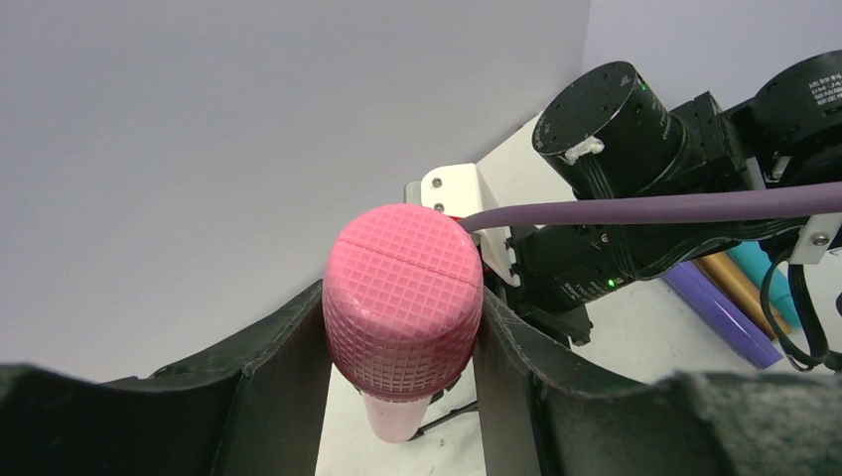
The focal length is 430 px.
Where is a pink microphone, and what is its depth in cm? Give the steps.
Position in the image: (401, 293)
Edge pixels: (326, 323), (478, 323)
Span in the image = 478 - 326 = 152 px
True span ≈ 3.8 cm
Distance from the camera = focal length × true span / span in the image = 430 × 3.8 / 152 = 10.8 cm
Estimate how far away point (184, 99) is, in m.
0.389
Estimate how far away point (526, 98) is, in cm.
77.9
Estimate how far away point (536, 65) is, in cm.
75.2
